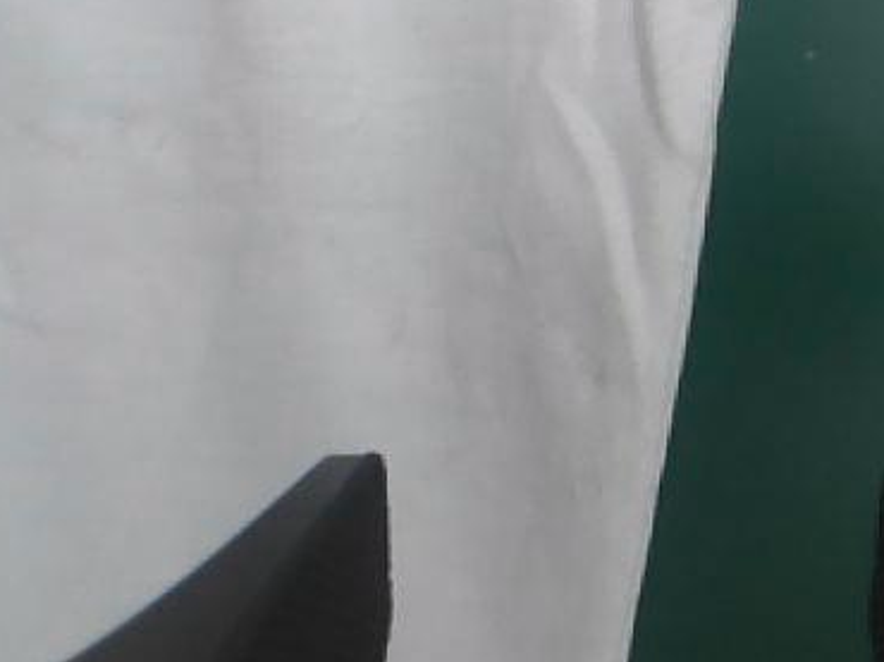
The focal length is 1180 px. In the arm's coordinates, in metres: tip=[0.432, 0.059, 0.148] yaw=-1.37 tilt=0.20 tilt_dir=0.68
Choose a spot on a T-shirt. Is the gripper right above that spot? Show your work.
T-shirt: at (295, 44)
Where the gripper would land: (664, 362)
Gap right in the image ≈ -0.058 m
Gap up in the image ≈ 0.047 m
Image right, in the arm's axes = (cos(yaw), sin(yaw)) = (cos(-1.37), sin(-1.37)) = (0.199, -0.980)
Image up, in the arm's axes = (-sin(yaw), cos(yaw)) = (0.980, 0.199)
Move = gap right · image right + gap up · image up = -0.058 · (0.199, -0.980) + 0.047 · (0.980, 0.199) = (0.035, 0.066) m
New position = tip + move = (0.432, 0.059) + (0.035, 0.066) = (0.467, 0.125) m
Distance to move = √(0.035² + 0.066²) = 0.075 m
Lined up (within 0.02 m)? 0.075 ≥ 0.02, so no
